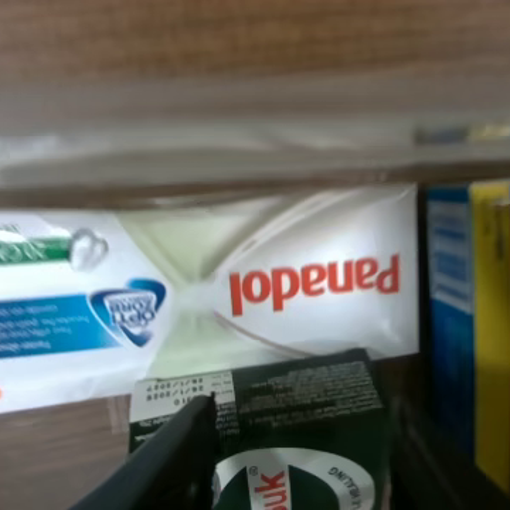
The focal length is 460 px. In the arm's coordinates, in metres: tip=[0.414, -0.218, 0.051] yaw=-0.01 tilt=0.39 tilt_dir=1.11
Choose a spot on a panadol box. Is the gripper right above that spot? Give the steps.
Panadol box: pixel (305, 276)
Spot straight below the gripper: (284, 377)
Error right in the image ≈ 0.007 m
Error up in the image ≈ 0.025 m
Image right, in the arm's axes = (cos(yaw), sin(yaw)) = (cos(-0.01), sin(-0.01)) = (1.000, -0.010)
Image up, in the arm's axes = (-sin(yaw), cos(yaw)) = (0.010, 1.000)
Move = error right × image right + error up × image up = 0.007 × (1.000, -0.010) + 0.025 × (0.010, 1.000) = (0.007, 0.025) m
New position = tip + move = (0.414, -0.218) + (0.007, 0.025) = (0.421, -0.193) m
Length of the move = √(0.007² + 0.025²) = 0.026 m
Lined up (within 0.02 m)? 0.026 ≥ 0.02, so no
